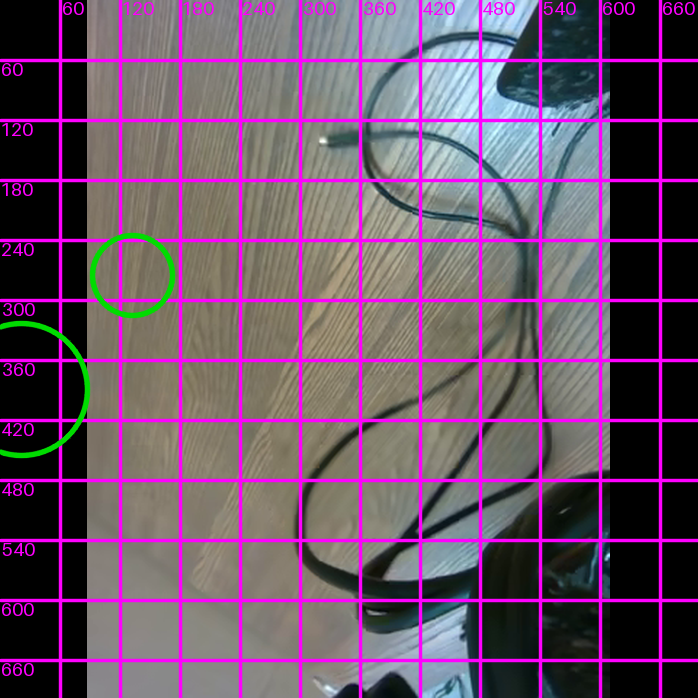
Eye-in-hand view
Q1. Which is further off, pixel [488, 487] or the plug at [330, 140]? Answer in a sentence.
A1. Between pixel [488, 487] and the plug at [330, 140], the object deeper in the scene is pixel [488, 487].

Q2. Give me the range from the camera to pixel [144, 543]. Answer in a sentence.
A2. Pixel [144, 543] appears at a camera distance of 36.1 in.

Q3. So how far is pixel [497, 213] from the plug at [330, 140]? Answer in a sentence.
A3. Between pixel [497, 213] and the plug at [330, 140], the distance is 5.9 in.

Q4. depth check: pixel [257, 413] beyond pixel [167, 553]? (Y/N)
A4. N

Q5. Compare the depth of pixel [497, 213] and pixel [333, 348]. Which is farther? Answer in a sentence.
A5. In this photo, of pixel [497, 213] and pixel [333, 348], the more distant one is pixel [333, 348].

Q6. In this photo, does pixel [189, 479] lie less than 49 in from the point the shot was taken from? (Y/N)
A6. Y

